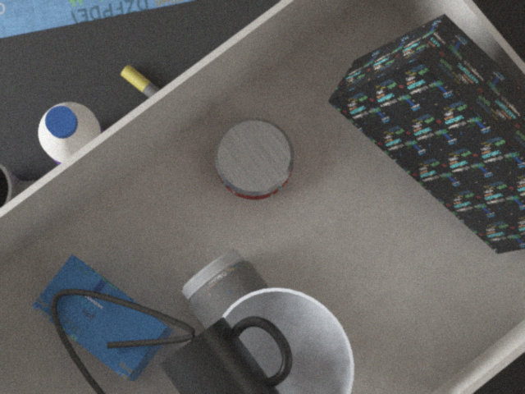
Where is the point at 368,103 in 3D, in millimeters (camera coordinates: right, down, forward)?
(103, -90, 1081)

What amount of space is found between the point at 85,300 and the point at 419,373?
0.359 meters

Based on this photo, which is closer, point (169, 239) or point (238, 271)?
point (238, 271)

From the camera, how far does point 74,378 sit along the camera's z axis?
46.50 inches

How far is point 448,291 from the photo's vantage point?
3.917ft

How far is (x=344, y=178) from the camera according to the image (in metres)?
1.215

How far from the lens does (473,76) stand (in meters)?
1.008

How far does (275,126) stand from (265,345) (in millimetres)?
238

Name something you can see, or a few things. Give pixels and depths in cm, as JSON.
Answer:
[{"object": "bowl", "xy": [305, 337], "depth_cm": 108.7}]

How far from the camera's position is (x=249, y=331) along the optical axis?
109.7 centimetres

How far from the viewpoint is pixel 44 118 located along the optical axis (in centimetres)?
111.5

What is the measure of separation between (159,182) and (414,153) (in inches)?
11.23

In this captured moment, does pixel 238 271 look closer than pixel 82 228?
Yes

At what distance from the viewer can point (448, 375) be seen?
46.43 inches

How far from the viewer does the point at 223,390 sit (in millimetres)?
998

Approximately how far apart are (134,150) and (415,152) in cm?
28.9

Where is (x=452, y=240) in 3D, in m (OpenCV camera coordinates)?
(0.205, 0.047, 1.203)
